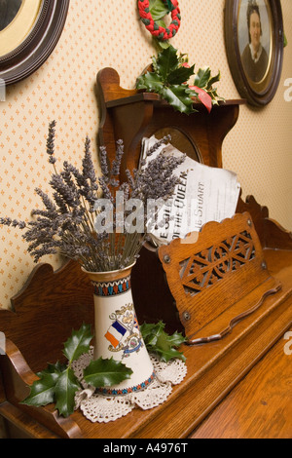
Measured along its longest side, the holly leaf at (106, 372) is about 2.8 inches.
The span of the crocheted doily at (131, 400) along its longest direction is 6.7 inches.
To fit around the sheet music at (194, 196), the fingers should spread 9.4 inches.
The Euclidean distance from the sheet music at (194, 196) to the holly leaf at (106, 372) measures 21.2 inches.
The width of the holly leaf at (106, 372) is 1.6 inches.
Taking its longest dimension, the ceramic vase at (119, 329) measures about 7.4 inches.
